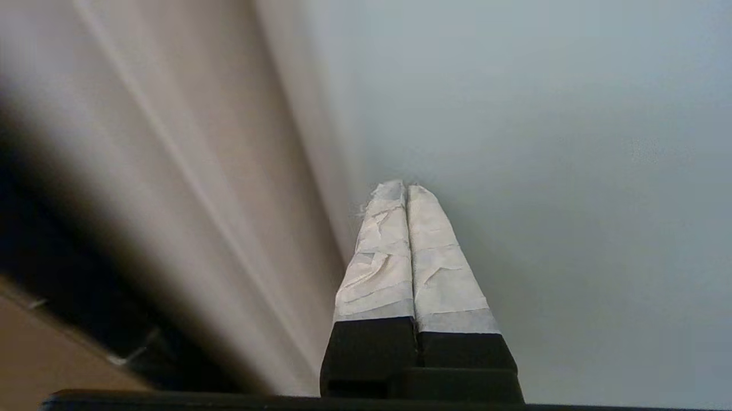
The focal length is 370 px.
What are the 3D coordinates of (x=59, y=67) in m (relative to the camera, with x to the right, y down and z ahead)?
(-0.126, -0.058, 0.152)

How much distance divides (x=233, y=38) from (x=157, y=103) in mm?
47

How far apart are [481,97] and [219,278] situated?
0.546ft

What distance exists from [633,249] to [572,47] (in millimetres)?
103

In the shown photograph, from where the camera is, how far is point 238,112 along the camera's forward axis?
163 millimetres

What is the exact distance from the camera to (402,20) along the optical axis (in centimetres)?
14.8

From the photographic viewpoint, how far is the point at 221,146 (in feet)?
0.559

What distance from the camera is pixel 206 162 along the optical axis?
17.5cm

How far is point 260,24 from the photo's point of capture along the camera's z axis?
0.478ft

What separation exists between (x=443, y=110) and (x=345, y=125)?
42 mm

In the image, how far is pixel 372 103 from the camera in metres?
0.159

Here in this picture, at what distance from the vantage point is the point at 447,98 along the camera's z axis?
0.507ft

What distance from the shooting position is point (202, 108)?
16.3 centimetres

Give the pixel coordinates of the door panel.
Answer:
(543, 143)

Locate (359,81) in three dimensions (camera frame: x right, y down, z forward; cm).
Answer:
(-0.2, -5.3, 15.5)
